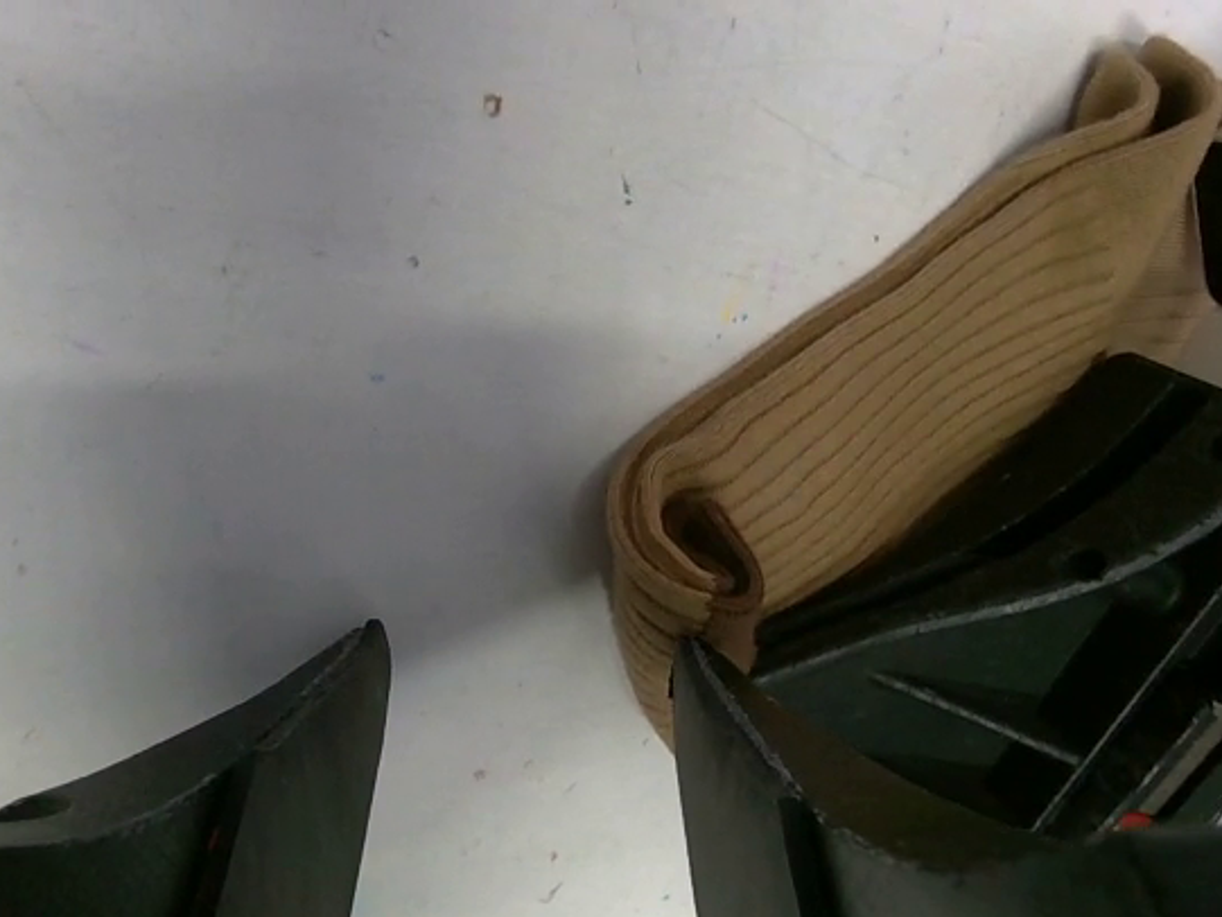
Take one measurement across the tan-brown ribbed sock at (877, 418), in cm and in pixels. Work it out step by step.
Actual size ≈ 14.5 cm
Edge pixels: (619, 630), (1208, 147)
Size in the image = √((1208 - 619)² + (630 - 147)²) = 762 px
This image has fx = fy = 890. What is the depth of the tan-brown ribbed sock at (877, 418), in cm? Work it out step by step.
Depth = focal length · actual size / size in the image = 890 · 14.5 / 762 = 16.9 cm
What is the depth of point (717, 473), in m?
0.16
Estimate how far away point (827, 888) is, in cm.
6.3
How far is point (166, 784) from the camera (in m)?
0.08
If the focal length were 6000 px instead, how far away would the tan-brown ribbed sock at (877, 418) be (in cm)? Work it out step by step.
Depth = focal length · actual size / size in the image = 6000 · 14.5 / 762 = 114.2 cm
